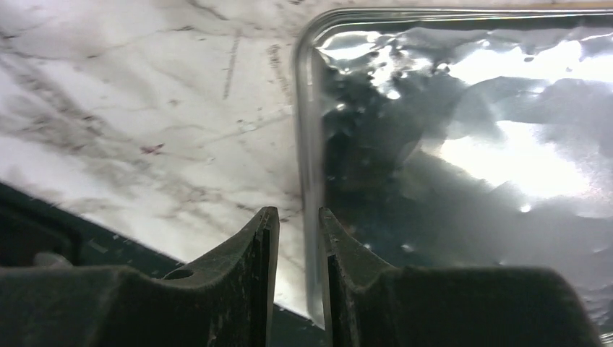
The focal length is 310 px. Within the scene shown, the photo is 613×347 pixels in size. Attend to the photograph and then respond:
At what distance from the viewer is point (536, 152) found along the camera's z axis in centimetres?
13.7

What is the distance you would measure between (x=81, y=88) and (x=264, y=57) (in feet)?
0.330

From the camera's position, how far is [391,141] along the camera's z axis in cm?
14.4

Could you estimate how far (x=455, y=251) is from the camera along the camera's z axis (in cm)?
16.7

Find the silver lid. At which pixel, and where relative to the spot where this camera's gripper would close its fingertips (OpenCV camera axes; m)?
(470,144), offset (0.078, -0.032, -0.010)

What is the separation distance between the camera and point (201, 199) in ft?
0.596

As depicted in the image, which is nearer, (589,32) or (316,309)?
(589,32)

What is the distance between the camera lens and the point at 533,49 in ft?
0.387

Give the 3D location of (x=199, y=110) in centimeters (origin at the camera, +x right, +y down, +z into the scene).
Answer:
(-5.3, -3.2, 15.4)

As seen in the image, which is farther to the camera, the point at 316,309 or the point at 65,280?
the point at 316,309

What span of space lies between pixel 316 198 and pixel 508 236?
0.100 m

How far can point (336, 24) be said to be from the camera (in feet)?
0.411

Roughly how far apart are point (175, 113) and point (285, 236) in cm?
9.0

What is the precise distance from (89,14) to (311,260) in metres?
0.168

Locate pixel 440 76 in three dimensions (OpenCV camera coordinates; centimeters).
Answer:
(5.4, -4.0, 12.8)

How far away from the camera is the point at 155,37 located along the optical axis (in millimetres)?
140

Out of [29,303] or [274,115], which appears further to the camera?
[274,115]

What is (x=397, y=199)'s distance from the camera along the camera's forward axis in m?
0.157

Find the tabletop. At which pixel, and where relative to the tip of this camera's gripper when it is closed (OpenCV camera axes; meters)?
(144,108), offset (-0.078, -0.053, 0.009)
